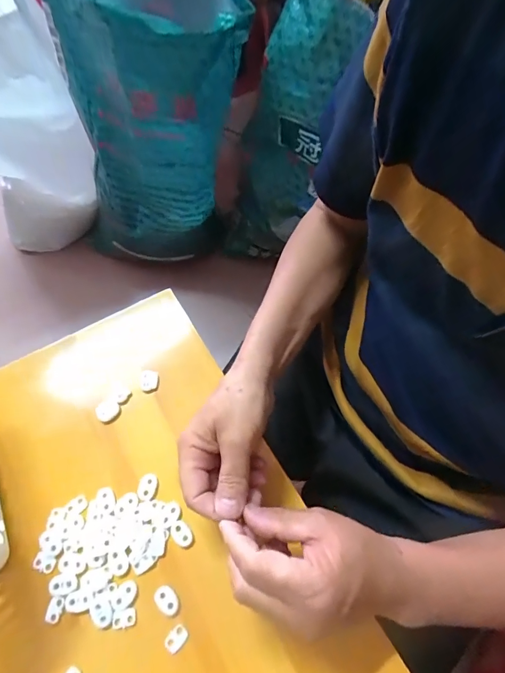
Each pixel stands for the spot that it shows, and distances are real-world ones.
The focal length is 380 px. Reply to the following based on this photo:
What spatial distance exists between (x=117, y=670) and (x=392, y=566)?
230 mm

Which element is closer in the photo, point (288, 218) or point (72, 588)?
point (72, 588)

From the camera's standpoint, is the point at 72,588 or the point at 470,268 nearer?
the point at 470,268

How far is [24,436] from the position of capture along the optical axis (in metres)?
0.387

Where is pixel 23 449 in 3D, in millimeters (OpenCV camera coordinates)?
(-232, 114, 383)

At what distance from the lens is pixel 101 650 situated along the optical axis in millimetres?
302

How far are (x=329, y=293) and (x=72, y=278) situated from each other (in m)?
0.938

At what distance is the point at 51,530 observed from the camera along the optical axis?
0.338m

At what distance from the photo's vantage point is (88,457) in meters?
0.422

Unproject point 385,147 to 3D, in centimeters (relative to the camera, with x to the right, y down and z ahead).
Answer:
(9.8, -13.9, 27.8)

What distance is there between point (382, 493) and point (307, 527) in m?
0.179

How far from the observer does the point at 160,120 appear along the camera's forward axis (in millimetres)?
662

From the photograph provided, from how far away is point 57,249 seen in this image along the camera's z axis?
107.5 centimetres

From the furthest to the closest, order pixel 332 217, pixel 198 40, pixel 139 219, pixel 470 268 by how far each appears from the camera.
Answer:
pixel 139 219, pixel 198 40, pixel 332 217, pixel 470 268

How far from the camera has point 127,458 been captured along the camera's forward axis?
1.490ft

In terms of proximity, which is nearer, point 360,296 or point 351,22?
point 360,296

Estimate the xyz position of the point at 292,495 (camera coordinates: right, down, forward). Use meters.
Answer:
(0.038, 0.151, 0.358)

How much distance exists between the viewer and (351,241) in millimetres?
418

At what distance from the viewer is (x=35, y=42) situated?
64.8cm

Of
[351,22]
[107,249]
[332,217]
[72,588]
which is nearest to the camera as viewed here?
[72,588]

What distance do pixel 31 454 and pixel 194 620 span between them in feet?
0.732

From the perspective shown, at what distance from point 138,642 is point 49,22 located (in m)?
0.880

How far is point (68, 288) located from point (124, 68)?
0.693 m
